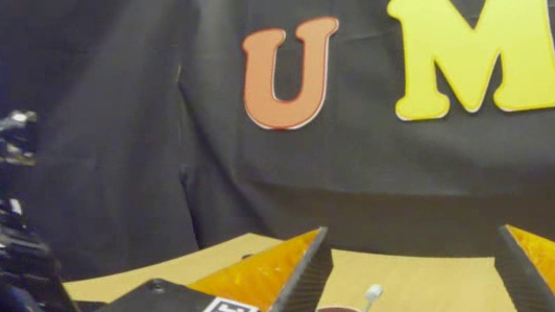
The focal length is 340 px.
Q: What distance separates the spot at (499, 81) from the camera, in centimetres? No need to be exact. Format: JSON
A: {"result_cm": 48}
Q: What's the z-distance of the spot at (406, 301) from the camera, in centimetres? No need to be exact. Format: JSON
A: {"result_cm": 50}
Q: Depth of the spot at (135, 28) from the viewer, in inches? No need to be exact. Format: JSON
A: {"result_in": 40}
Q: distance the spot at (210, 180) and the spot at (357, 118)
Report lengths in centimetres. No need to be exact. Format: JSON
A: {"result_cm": 55}
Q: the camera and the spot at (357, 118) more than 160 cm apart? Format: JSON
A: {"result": false}
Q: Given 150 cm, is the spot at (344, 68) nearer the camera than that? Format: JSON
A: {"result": true}
